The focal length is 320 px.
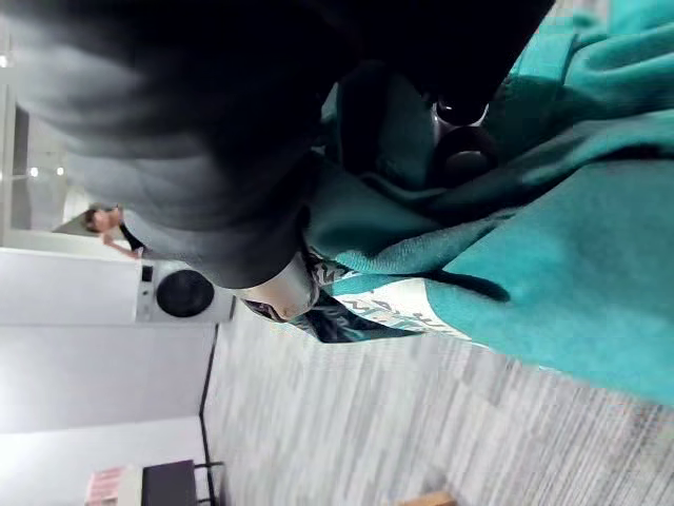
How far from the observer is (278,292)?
0.121m

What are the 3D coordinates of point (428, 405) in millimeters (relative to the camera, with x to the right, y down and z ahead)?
(263, 371, 845)

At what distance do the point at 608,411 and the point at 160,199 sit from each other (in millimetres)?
702

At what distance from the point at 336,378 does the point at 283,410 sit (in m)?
0.564

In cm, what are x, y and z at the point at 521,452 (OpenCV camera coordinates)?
(37.8, 36.8, 62.3)

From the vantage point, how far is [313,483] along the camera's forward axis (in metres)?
1.277

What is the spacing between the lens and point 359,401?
1068 millimetres

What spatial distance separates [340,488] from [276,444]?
24.48 inches

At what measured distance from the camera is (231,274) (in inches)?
4.18

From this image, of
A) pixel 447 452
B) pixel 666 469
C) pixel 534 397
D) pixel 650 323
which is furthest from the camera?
pixel 447 452

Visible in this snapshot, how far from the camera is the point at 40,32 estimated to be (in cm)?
3.3

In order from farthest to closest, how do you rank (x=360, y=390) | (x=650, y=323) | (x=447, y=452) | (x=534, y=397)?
(x=360, y=390) > (x=447, y=452) > (x=534, y=397) > (x=650, y=323)

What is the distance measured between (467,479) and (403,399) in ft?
0.777

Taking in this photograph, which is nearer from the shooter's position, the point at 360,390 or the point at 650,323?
the point at 650,323

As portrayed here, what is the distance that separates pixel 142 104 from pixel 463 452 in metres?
0.904

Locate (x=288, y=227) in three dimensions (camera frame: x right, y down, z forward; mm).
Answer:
(-13, -12, 100)

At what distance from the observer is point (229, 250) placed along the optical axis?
0.325 feet

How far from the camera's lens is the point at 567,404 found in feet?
1.839

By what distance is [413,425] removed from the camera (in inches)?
34.73

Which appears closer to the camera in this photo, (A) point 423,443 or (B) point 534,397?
(B) point 534,397

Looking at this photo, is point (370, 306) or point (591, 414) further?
point (591, 414)

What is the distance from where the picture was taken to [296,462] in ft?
4.651

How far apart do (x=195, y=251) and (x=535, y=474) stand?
30.72 inches
